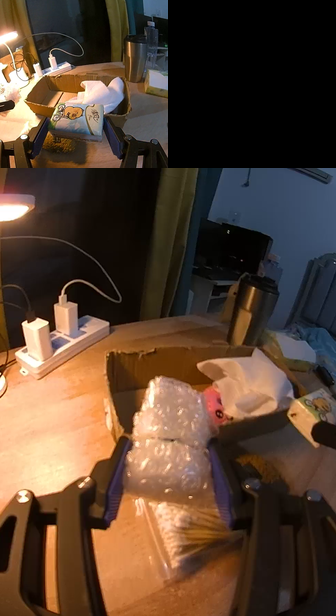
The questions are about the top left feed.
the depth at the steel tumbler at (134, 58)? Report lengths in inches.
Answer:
11.2in.
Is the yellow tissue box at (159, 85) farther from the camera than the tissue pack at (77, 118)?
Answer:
Yes.
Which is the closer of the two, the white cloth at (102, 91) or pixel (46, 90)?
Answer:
The white cloth at (102, 91).
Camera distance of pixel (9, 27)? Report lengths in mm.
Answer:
401mm.
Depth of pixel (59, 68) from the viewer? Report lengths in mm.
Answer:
458mm.
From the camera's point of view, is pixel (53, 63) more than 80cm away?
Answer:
No.
